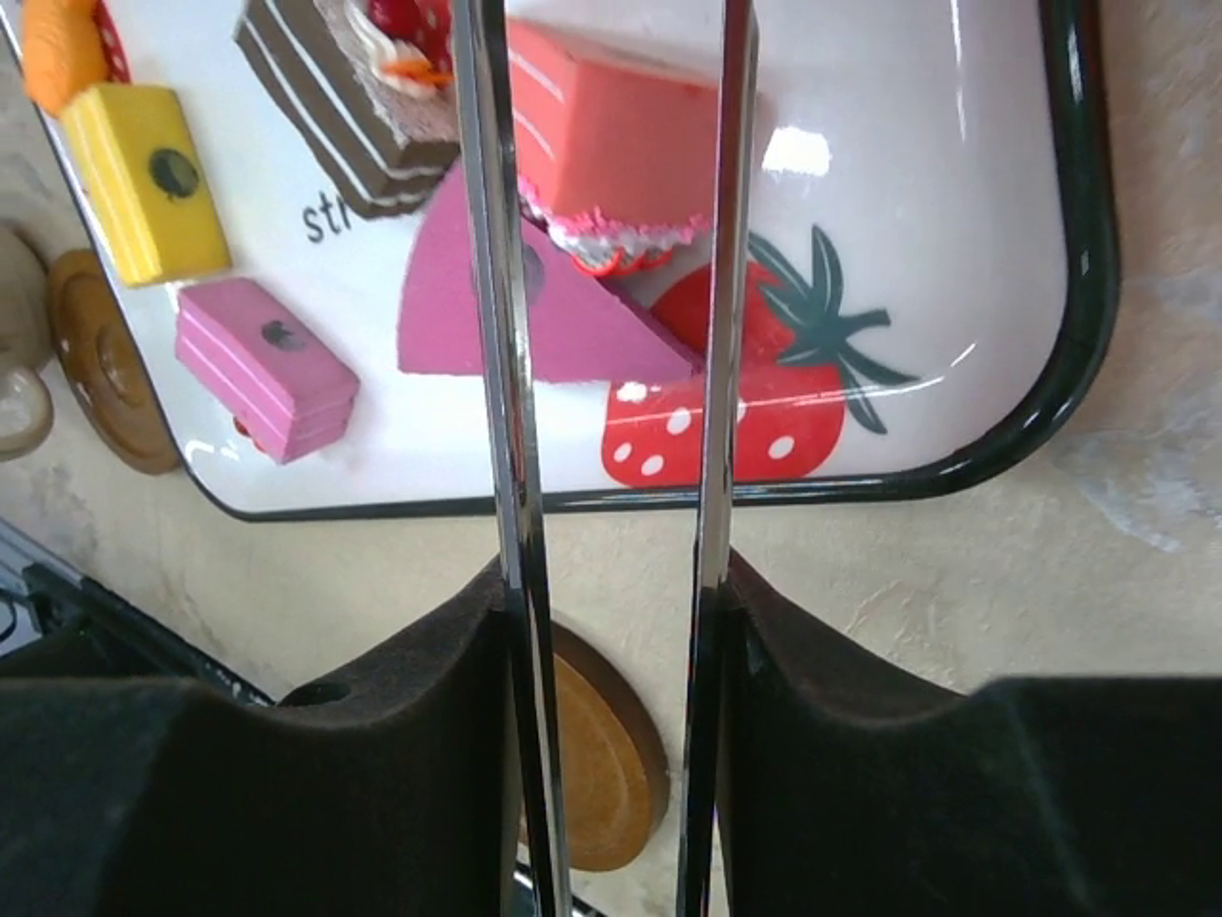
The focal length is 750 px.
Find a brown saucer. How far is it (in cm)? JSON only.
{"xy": [96, 348], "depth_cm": 36.4}
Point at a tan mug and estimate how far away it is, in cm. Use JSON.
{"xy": [27, 415], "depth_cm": 35.9}
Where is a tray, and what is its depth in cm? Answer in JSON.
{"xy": [930, 148], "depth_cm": 15.1}
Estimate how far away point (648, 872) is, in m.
0.290
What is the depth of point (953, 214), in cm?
15.3
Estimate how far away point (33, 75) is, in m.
0.279
